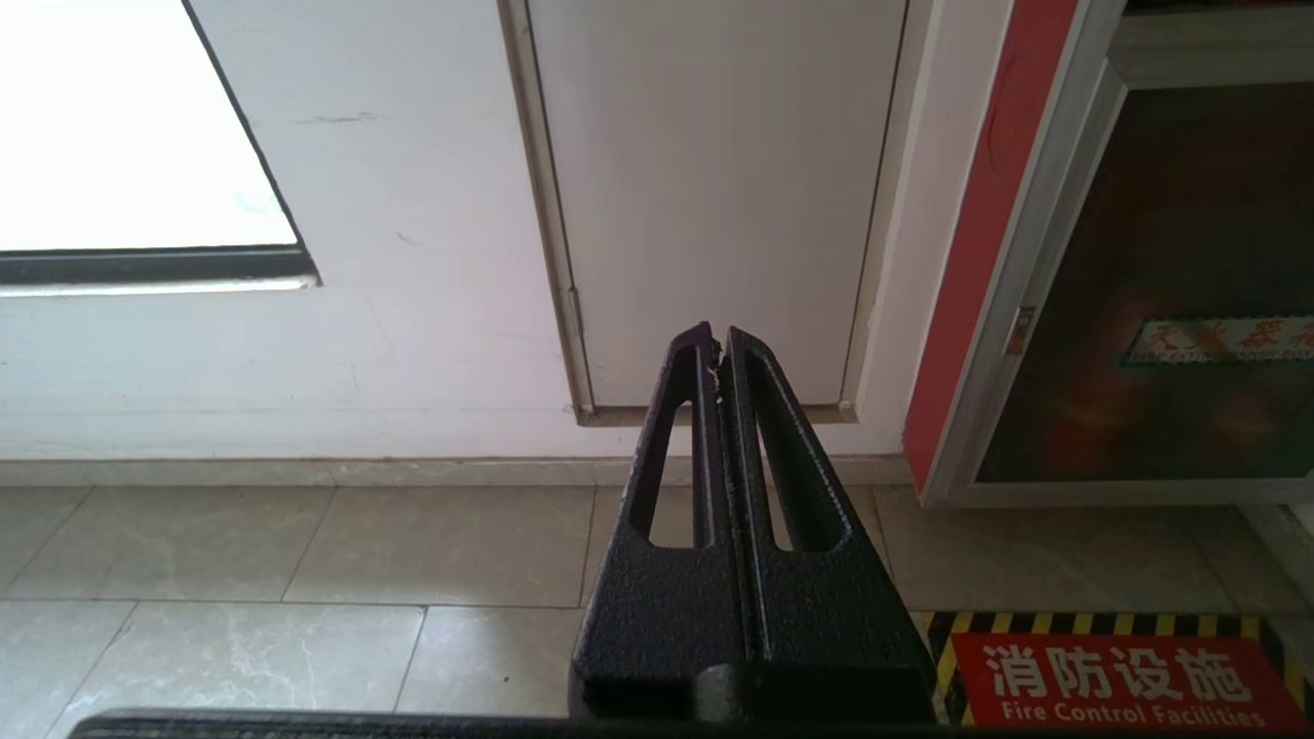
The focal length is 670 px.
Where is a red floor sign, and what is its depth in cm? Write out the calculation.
Pixel: (1119, 683)
Opposite edges: (954, 679), (1283, 682)
Size in pixels = √((1283 - 954)² + (682 - 679)²) = 329 px
Real size ≈ 52.7 cm
Distance = focal length · real size / size in pixels = 670 · 52.7 / 329 = 107.3 cm
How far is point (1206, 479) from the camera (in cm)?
113.0
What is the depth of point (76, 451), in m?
1.525
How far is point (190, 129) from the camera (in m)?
1.080
